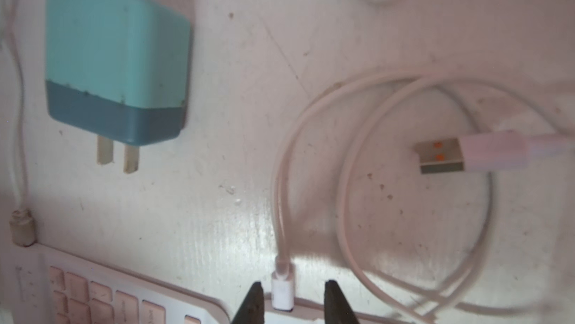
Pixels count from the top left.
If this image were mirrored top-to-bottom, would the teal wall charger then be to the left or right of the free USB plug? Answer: left
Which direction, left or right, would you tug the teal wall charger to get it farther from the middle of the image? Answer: left
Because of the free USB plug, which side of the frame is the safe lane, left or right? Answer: left
